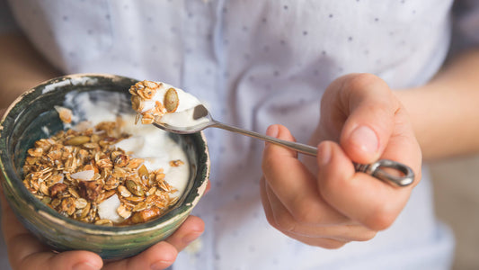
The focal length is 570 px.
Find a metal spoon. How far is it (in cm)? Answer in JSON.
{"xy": [372, 169], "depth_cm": 31.0}
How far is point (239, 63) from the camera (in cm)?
42.8
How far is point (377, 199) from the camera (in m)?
0.299
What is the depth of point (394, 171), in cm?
31.0
